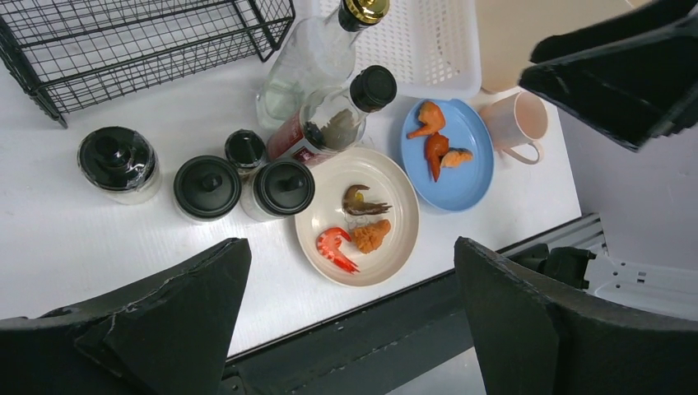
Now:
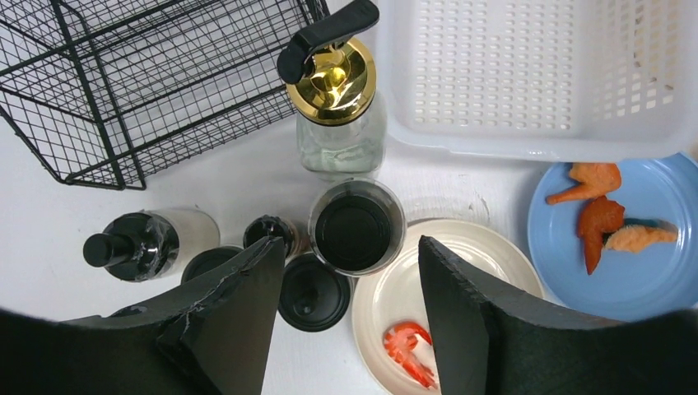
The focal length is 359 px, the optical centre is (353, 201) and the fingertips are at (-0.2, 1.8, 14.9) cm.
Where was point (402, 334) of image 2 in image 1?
[331, 236]
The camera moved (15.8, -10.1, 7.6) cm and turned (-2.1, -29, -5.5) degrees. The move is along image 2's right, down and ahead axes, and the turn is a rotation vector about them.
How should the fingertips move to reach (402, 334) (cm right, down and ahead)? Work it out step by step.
Same point in image 1: (331, 236)
Lens distortion: small
Without the rotation = (331, 236) rotated by (2.1, 29, 5.5) degrees = (520, 232)
Shift in x = 520 - 402 = 118 px
Pixels from centre = 520 - 353 = 167 px
Depth = (focal length × move right - pixels from centre × move ahead) / shift = (359 × 15.8 - 167 × 7.6) / 118 = (5672.2 - 1269.2) / 118 = 4403 / 118 = 37.3 cm
Right of the camera ≈ 5.1 cm
Down from the camera ≈ 14.0 cm
Offset = (right, down, depth) - fingertips = (5.1, 14.0, 37.3) - (-0.2, 1.8, 14.9) = (5.3, 12.2, 22.4) cm
Between the fingers? no
